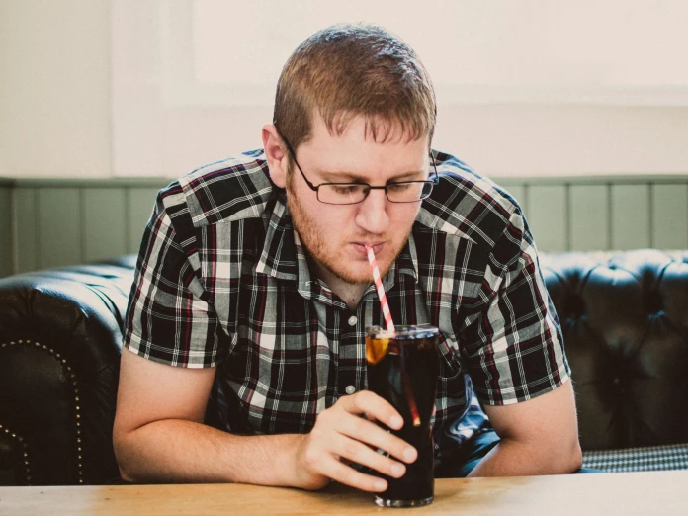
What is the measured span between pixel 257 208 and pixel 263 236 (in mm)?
51

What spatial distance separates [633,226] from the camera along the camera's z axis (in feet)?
8.79

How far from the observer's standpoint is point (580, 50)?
8.73 feet

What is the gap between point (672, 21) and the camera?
8.77 ft

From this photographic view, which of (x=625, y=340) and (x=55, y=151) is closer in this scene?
(x=625, y=340)

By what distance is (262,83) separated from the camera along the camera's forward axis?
2.61 metres

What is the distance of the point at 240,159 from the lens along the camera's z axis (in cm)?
146

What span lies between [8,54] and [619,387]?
2087 millimetres

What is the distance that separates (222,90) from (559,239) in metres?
1.25

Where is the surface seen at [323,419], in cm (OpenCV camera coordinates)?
(-3, 20, 97)

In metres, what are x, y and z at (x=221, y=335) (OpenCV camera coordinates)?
(-0.21, 0.13, 1.32)

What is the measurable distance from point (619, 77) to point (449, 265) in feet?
5.39

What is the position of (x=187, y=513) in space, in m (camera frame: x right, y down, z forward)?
(-0.17, 0.28, 0.87)

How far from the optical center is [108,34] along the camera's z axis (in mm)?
2517

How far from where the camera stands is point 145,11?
251cm

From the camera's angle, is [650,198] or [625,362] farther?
[650,198]

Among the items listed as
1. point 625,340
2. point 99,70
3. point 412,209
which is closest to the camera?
point 412,209

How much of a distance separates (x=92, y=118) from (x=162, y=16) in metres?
0.40

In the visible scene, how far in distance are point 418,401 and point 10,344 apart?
32.2 inches

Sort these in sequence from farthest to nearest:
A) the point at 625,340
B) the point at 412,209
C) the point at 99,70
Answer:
the point at 99,70
the point at 625,340
the point at 412,209

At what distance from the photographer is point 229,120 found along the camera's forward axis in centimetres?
259

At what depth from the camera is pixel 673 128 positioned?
2.65 meters
